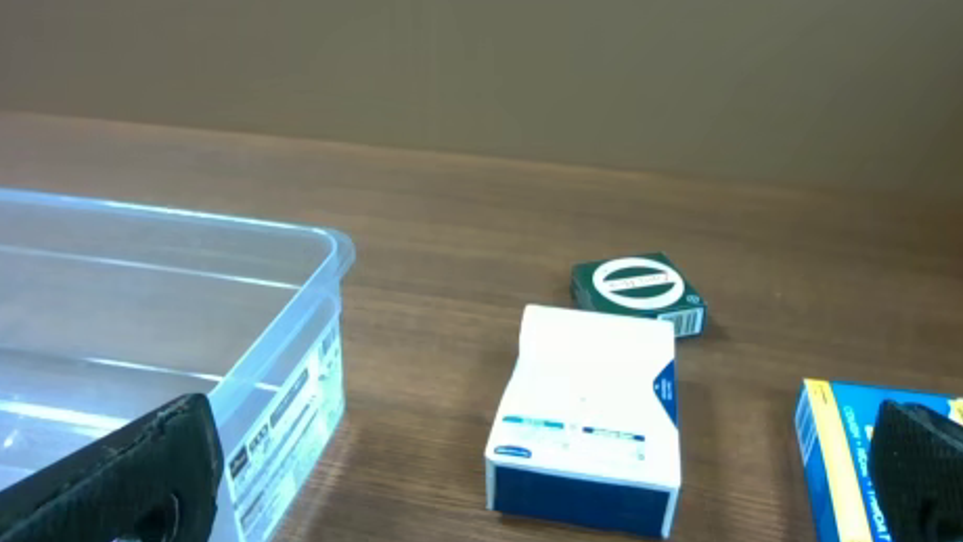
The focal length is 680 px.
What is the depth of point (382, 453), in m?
0.325
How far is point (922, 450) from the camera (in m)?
0.083
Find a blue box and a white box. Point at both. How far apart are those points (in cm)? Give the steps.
Blue box: pixel (836, 404), depth ≈ 32.8 cm
White box: pixel (585, 442), depth ≈ 29.3 cm
Offset across the image ≈ 12.3 cm
Depth offset = 32.8 − 29.3 = 3.5 cm
Distance = √(offset across the image² + depth offset²) = √(12.3² + 3.5²) = 12.8 cm
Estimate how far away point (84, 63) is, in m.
0.673
